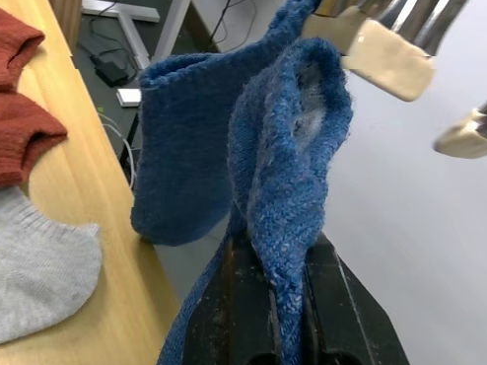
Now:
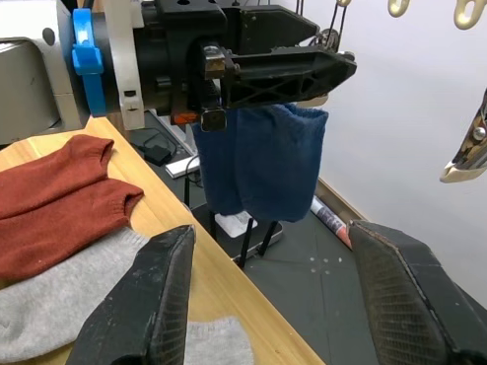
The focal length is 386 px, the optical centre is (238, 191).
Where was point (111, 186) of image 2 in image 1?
[15, 108]
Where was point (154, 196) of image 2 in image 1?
[82, 146]
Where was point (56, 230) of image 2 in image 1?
out of view
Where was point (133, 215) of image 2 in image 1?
[37, 168]
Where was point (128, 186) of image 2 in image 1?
[44, 117]
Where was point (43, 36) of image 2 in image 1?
out of view
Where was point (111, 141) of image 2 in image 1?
[41, 35]
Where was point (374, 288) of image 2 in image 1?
on the gripper
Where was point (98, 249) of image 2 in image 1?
out of view
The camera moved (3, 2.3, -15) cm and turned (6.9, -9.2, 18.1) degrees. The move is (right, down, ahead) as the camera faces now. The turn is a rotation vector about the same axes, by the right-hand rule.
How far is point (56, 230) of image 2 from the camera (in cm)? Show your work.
Match in image 1: out of view, so can't triangulate
Depth by eye ≈ 37.8 cm
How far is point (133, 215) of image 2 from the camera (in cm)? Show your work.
Match in image 1: (37, 168)
Lens distortion: small
With the camera's turn undone = (37, 168) rotated by (-6.9, 9.2, -18.1) degrees = (118, 265)
Shift in y = 265 - 215 = 50 px
Pixels from centre = 265 - 191 = 74 px
Depth = (focal length * move down - pixels from centre * move ahead) / shift = (386 * 2.3 - 74 * (-15)) / 50 = (887.8 - (-1110)) / 50 = 1997.8 / 50 = 40.0 cm
